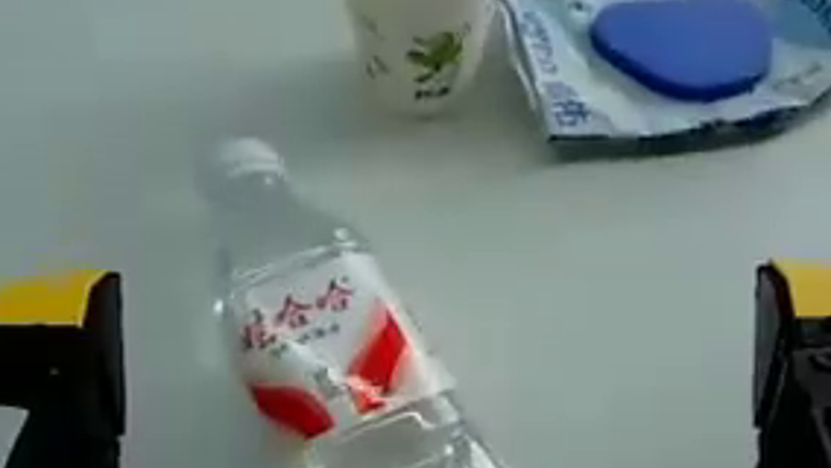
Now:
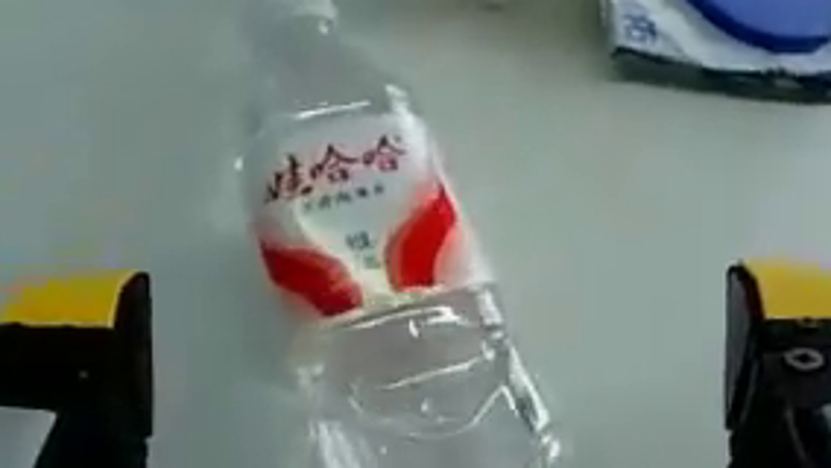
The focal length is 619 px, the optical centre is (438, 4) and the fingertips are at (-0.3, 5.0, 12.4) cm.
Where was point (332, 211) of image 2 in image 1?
[298, 352]
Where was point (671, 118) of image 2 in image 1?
[613, 188]
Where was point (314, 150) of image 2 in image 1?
[275, 302]
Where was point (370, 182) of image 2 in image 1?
[326, 323]
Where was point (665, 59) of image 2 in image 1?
[599, 137]
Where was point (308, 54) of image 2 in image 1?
[259, 207]
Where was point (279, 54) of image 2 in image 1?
[233, 208]
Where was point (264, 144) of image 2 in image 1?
[234, 296]
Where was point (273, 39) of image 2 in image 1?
[226, 193]
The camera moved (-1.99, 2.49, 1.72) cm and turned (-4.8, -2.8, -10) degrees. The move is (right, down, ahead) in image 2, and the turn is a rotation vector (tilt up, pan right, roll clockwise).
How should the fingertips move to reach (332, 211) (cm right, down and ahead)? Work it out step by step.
In image 1: (298, 352)
Lens distortion: too large to triangulate
Depth ~ 12.9 cm
Right of the camera ~ -2.3 cm
Down from the camera ~ 4.5 cm
Offset = (right, down, depth) - fingertips = (-2.3, 4.5, 12.9) - (-0.3, 5.0, 12.4) = (-2.0, -0.5, 0.5) cm
Between the fingers? maybe
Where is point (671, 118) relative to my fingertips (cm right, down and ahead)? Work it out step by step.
In image 1: (613, 188)
Lens distortion: too large to triangulate
Depth ~ 23.0 cm
Right of the camera ~ 9.2 cm
Down from the camera ~ 4.5 cm
Offset = (right, down, depth) - fingertips = (9.2, 4.5, 23.0) - (-0.3, 5.0, 12.4) = (9.5, -0.5, 10.6) cm
Between the fingers? no
